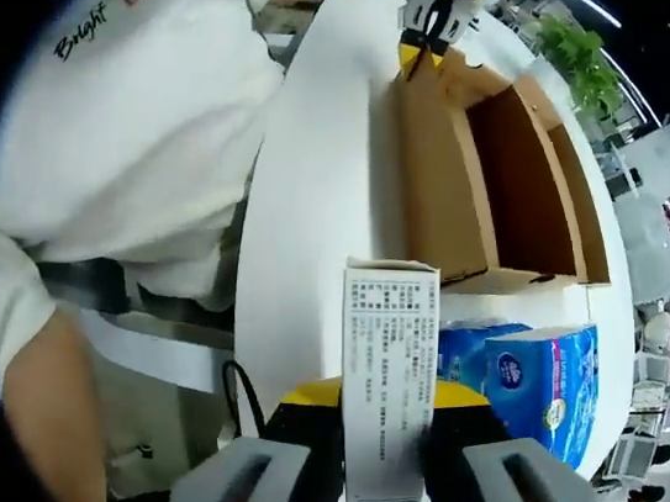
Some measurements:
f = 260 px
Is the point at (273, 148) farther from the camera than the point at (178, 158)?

yes

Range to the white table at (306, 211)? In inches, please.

8.4 inches

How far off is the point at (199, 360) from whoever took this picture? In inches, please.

9.2 inches

